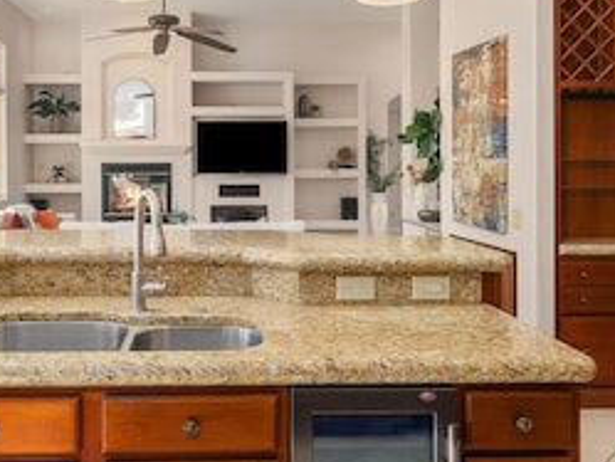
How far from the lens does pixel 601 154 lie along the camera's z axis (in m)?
4.20

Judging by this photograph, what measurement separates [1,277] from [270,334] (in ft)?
3.20

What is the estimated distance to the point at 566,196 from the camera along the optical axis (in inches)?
166

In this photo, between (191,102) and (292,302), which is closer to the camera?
(292,302)

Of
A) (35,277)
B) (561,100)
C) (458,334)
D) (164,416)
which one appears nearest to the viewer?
(164,416)

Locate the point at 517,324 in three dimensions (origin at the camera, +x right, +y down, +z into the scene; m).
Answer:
(0.54, 0.24, 2.02)

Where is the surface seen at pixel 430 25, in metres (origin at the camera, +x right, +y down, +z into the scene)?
(1.22, -2.10, 7.34)

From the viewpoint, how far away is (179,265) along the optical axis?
90.5 inches

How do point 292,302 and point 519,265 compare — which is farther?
point 519,265

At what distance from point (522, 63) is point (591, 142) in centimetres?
65

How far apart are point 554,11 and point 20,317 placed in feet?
10.1

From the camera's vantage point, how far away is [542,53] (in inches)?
149

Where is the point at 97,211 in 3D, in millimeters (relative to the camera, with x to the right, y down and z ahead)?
(-2672, -261, 8779)

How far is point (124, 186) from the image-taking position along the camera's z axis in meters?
8.79

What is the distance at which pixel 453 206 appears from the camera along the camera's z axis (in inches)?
190

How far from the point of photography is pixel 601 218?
4.23 meters

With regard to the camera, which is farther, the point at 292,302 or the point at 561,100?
the point at 561,100

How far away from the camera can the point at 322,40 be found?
949 centimetres

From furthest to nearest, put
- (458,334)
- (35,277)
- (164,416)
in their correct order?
(35,277)
(458,334)
(164,416)

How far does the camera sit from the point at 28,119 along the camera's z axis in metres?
8.87

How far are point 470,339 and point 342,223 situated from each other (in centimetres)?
765

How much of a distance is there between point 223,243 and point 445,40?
3118mm

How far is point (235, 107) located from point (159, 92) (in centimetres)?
100
